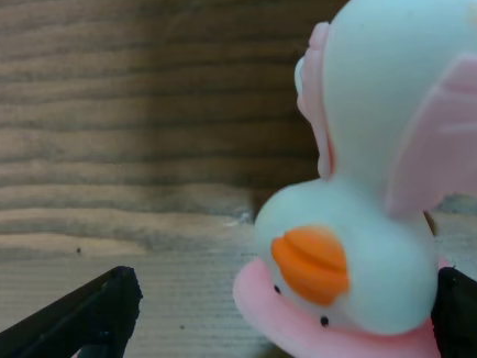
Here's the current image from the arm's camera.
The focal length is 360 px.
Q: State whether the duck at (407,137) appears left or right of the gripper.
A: right
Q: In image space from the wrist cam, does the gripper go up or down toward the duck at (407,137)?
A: up
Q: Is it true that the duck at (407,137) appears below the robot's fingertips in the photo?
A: no
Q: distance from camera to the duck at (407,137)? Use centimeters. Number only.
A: 7.4
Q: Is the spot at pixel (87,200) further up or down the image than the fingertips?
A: up
